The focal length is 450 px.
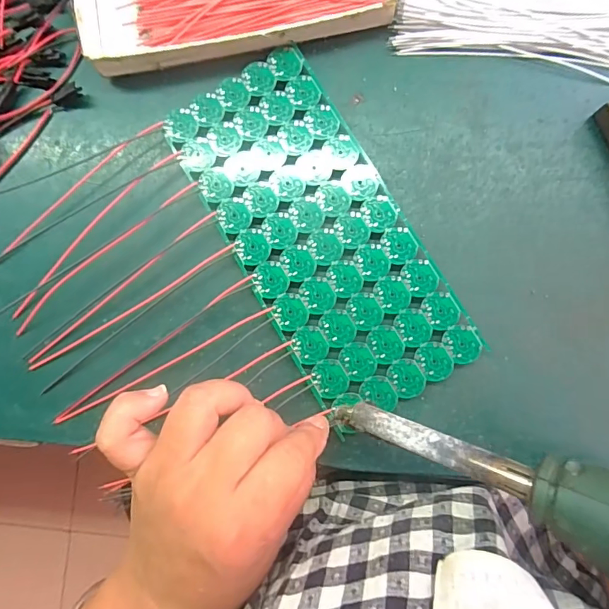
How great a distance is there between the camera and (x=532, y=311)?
0.847ft

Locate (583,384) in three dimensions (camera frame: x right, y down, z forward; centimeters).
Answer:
(16.1, 4.6, 25.6)

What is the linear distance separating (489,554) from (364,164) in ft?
0.67

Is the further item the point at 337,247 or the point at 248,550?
the point at 337,247

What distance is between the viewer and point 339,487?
291 mm

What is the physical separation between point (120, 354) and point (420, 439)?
17.9 cm

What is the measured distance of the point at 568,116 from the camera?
0.26 metres

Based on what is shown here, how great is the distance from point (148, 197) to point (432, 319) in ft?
0.63

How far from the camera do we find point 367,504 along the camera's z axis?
25.8cm

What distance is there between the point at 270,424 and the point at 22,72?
0.27 metres

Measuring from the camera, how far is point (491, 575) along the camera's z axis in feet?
0.57

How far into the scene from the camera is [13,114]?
283 mm

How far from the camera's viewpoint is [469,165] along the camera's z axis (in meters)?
0.26

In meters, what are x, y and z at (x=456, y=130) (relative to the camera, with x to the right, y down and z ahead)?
(0.093, -0.107, 0.265)

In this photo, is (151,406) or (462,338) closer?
(151,406)

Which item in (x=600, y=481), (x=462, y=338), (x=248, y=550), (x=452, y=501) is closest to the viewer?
(x=600, y=481)

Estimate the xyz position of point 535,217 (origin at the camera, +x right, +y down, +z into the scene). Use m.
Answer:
(0.139, -0.052, 0.261)

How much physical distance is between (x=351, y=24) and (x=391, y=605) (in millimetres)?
294

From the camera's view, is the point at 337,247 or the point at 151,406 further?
the point at 337,247

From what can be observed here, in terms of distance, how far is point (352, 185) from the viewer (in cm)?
26.0

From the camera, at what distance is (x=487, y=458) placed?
0.19 metres

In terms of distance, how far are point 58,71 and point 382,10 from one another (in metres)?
0.21

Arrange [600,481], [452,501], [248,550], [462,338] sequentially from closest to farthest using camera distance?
[600,481] → [248,550] → [452,501] → [462,338]
